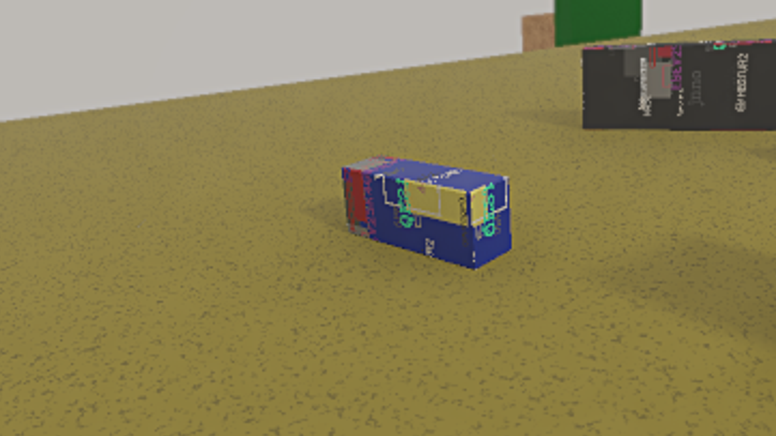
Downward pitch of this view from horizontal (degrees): 20
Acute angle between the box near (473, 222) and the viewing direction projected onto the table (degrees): 43
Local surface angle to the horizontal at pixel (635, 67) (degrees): 90
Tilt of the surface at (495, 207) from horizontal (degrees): 90
